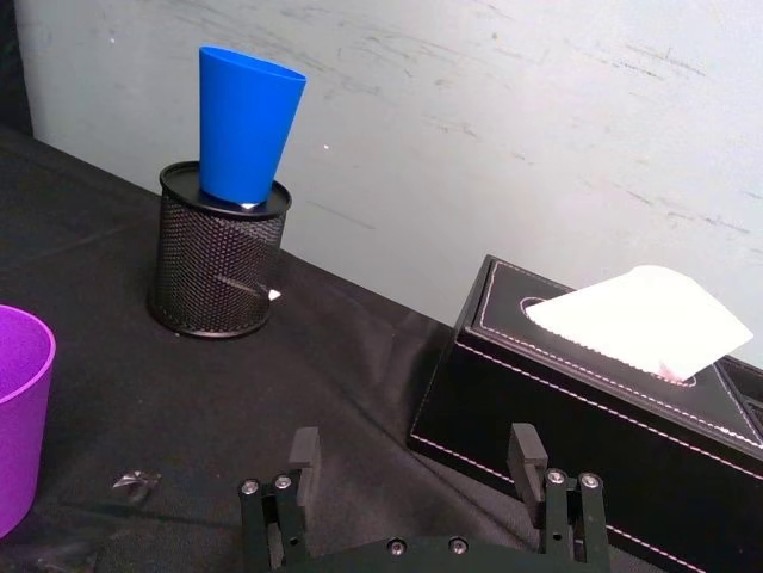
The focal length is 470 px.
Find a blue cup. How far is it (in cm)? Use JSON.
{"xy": [250, 94], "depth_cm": 26.0}
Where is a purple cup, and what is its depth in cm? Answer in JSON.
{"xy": [28, 343], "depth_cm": 18.2}
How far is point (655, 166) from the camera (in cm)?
56.1
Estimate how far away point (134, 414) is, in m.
0.256
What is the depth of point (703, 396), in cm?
26.8
